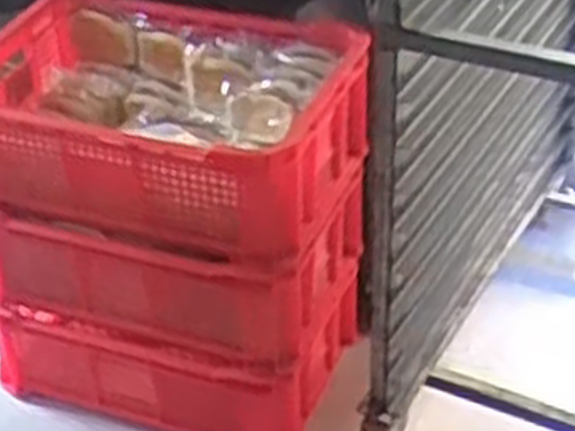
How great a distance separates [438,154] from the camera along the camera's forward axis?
1.424 meters

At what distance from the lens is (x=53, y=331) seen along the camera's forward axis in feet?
5.181

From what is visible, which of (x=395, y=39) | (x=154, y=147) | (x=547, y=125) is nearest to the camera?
(x=395, y=39)

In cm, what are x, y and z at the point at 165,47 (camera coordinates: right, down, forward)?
(-17.0, -23.5, 157.6)

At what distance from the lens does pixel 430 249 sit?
5.087ft

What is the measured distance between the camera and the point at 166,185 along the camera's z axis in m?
1.375

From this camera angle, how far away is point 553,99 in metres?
1.762

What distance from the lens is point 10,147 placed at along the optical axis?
1.416 metres

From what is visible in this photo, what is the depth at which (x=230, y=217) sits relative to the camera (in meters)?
1.368

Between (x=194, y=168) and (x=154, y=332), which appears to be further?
(x=154, y=332)

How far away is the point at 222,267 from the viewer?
1428 mm

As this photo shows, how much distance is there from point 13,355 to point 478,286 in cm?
70.1

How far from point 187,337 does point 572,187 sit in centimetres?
76.7

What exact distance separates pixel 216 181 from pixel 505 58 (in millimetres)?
364

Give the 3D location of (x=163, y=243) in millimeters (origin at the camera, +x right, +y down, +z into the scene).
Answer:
(-157, 35, 1430)

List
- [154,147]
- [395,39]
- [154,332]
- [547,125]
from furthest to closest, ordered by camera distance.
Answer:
[547,125] > [154,332] > [154,147] > [395,39]

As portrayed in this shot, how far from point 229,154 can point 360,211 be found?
34.9cm

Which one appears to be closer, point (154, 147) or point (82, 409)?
point (154, 147)

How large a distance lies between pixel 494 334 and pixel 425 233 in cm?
39.8

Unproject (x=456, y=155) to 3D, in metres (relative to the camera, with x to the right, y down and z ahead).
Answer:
(0.221, -0.079, 1.506)

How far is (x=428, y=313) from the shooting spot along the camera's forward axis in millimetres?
1592

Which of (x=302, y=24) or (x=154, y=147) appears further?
(x=302, y=24)

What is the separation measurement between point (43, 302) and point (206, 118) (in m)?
0.340
